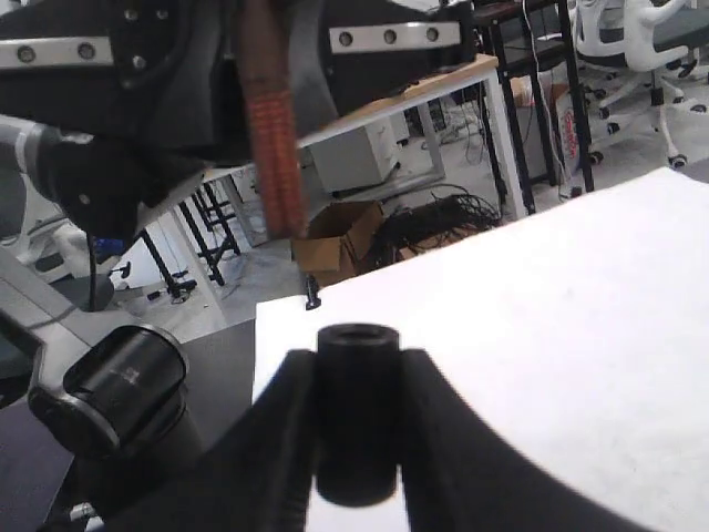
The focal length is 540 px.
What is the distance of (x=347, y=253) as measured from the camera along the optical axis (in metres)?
2.05

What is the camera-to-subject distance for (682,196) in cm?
66.8

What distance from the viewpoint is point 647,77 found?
2.57 m

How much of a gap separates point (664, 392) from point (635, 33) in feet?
6.62

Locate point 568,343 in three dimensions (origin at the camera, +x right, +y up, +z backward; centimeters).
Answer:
(20.1, -9.6, -51.3)

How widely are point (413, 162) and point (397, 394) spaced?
3142 millimetres

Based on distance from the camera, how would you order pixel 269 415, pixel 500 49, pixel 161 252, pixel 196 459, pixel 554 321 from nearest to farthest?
pixel 269 415
pixel 196 459
pixel 554 321
pixel 500 49
pixel 161 252

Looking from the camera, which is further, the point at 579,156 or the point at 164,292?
the point at 164,292

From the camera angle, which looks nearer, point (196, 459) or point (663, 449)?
point (663, 449)

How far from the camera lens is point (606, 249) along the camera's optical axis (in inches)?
24.54

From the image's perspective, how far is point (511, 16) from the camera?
1.82 metres

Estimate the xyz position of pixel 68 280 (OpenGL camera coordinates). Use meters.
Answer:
(-1.109, -0.155, -2.108)

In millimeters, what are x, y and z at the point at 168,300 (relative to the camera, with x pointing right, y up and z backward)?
(-900, -290, -2624)

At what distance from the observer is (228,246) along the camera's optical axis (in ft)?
9.26

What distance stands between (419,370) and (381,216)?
2156 millimetres

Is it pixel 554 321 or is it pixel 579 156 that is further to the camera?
pixel 579 156

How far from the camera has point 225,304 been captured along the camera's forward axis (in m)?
2.39

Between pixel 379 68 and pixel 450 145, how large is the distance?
3.16 meters

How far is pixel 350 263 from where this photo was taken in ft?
6.78

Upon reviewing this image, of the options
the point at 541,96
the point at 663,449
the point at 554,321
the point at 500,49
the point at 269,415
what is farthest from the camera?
the point at 541,96

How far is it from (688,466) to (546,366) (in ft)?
0.46

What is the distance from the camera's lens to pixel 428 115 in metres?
3.00

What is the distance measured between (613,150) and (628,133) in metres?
0.14
